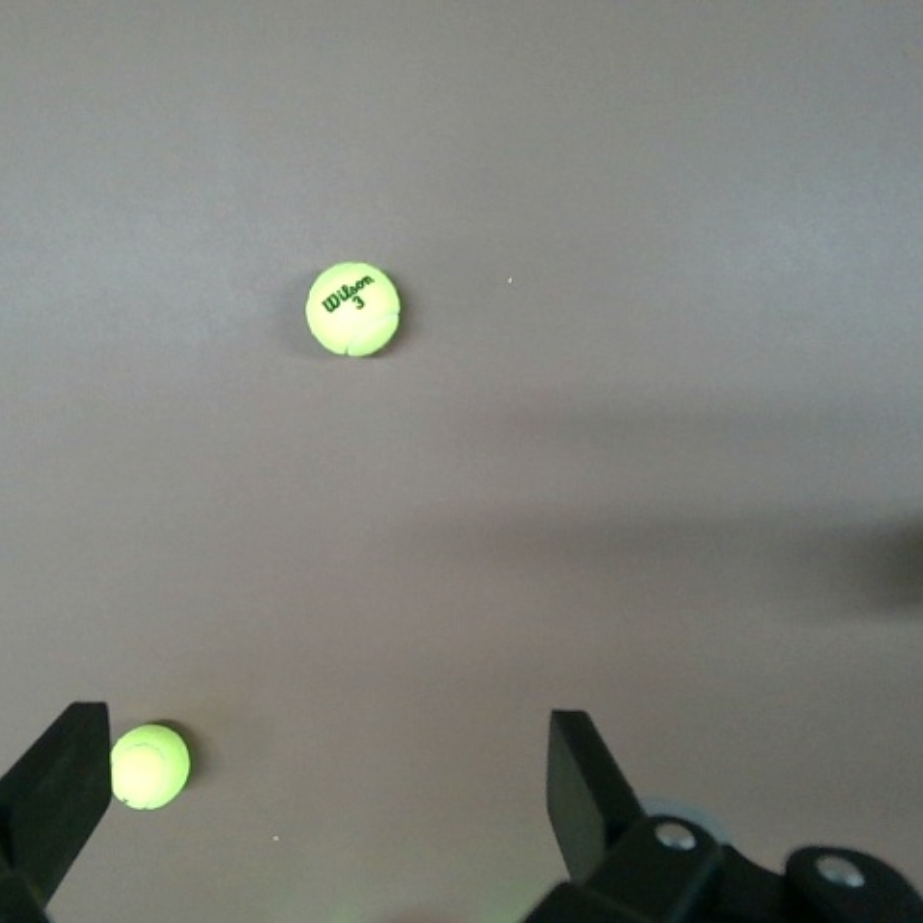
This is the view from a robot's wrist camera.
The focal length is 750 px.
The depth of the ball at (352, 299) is 52.5 centimeters.
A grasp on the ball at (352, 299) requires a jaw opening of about 6.6 centimeters.
